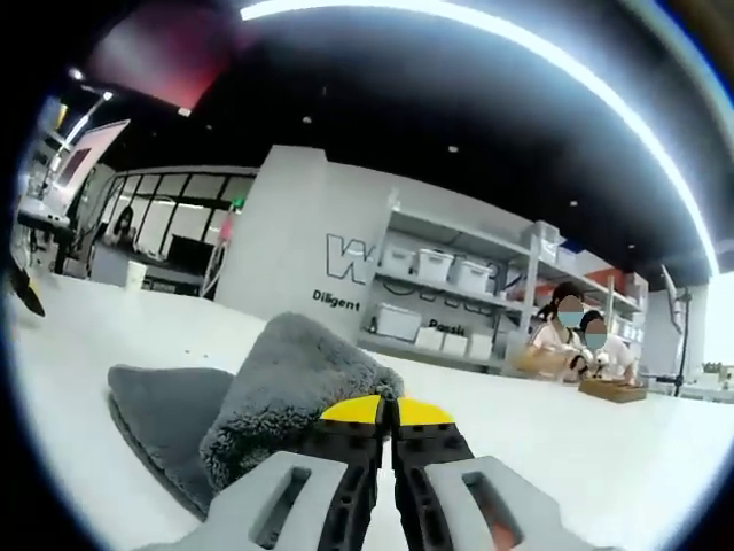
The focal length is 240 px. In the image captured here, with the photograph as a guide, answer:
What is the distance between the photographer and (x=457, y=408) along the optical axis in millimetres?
414

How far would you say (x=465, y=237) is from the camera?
7.410ft

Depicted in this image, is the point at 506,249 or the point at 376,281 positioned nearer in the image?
the point at 506,249

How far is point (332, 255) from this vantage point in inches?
103.31

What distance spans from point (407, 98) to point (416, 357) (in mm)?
2607

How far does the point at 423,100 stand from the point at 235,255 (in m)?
2.552

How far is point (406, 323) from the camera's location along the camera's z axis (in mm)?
2201

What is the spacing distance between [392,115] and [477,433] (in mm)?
2582

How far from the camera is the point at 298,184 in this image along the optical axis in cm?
259.3

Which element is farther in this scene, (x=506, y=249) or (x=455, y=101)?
(x=506, y=249)

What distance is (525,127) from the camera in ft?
5.198

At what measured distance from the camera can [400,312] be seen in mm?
2194

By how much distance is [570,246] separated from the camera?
2.912 m

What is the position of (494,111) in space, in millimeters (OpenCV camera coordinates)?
(1008, -1544, 1564)

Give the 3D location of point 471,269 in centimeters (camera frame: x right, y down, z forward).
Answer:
(80.4, -14.9, 204.3)

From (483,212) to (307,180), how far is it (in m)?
2.201

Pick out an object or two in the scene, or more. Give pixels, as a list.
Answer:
- raised towel (294, 383)

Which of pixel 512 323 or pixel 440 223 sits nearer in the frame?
pixel 440 223
